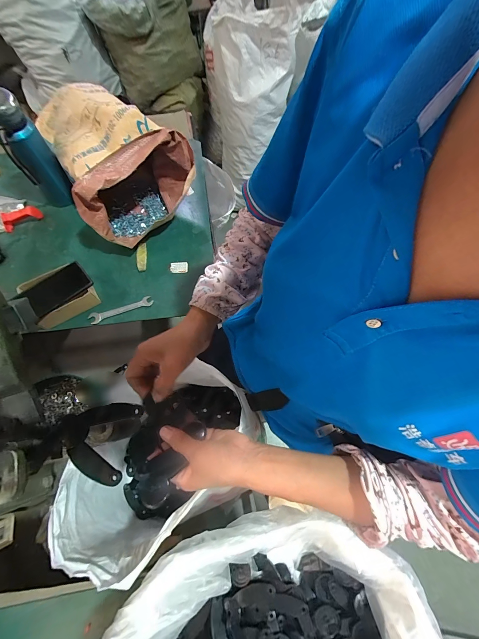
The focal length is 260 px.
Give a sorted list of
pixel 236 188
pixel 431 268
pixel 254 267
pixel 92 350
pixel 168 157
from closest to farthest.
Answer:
pixel 431 268
pixel 254 267
pixel 168 157
pixel 92 350
pixel 236 188

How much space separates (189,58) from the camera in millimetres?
1330

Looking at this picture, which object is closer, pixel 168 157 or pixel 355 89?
pixel 355 89

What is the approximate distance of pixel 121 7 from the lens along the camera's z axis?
33.04 inches

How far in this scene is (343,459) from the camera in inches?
12.54

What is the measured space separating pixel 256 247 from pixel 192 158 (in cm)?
38.4

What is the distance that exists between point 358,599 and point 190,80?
6.987ft

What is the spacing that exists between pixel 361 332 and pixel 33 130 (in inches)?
27.35

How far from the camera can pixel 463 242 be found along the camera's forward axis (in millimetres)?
130

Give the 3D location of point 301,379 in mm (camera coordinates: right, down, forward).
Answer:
(72, 69, 299)

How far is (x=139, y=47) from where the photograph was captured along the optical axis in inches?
42.40

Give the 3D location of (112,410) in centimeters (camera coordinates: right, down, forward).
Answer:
(-14.2, 10.2, 28.9)

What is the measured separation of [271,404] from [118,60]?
1613mm

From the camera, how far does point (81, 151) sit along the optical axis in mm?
534

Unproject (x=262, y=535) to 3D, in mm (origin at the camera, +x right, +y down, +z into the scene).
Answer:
(36, 332, 399)

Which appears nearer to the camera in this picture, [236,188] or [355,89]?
[355,89]

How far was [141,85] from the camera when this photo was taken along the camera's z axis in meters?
1.261

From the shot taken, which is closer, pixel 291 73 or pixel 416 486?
pixel 416 486

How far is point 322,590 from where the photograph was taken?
15.95 inches

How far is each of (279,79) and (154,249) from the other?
869 millimetres

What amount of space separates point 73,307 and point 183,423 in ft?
1.201

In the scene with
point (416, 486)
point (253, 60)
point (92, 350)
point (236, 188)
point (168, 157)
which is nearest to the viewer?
point (416, 486)

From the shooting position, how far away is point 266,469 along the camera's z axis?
302mm
